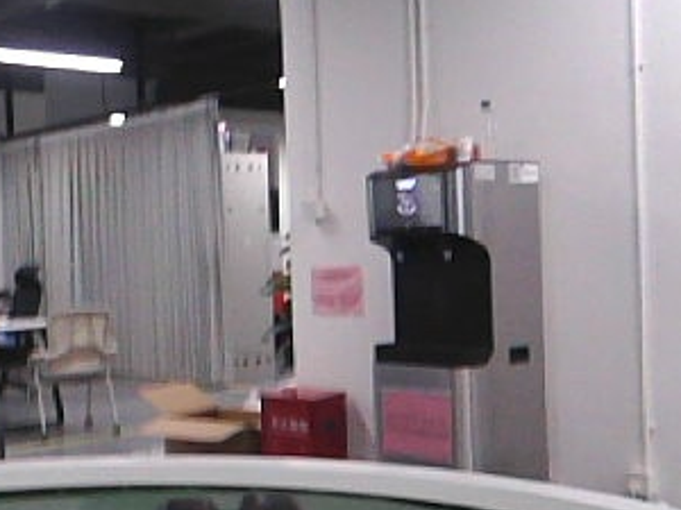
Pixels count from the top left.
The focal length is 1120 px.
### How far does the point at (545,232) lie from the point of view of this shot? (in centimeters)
379.1 centimeters or so.

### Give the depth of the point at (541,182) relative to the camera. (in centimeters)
Roughly 380.6 centimeters from the viewpoint.

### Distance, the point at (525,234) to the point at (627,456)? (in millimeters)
About 760 millimeters apart.

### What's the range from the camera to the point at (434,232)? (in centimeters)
The camera is 349.8 centimeters from the point at (434,232).

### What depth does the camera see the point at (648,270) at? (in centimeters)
About 356.4 centimeters from the camera.

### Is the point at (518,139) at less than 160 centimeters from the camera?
No

